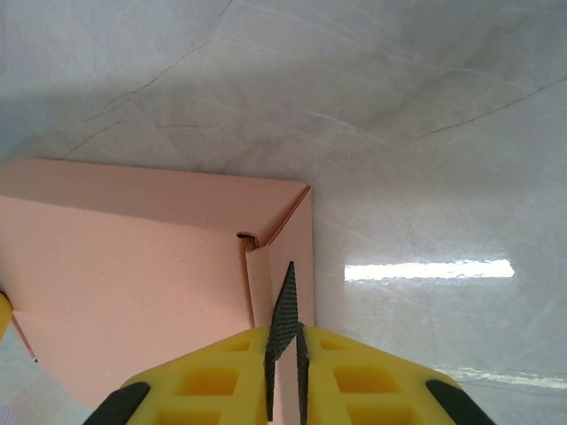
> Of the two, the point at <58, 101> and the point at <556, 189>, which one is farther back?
the point at <58, 101>
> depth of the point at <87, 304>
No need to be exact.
138 mm
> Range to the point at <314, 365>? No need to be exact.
68 mm
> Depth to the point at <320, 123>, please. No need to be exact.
111 mm
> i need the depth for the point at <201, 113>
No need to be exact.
127 mm
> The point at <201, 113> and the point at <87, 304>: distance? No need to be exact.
88 mm
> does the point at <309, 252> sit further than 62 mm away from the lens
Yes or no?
yes
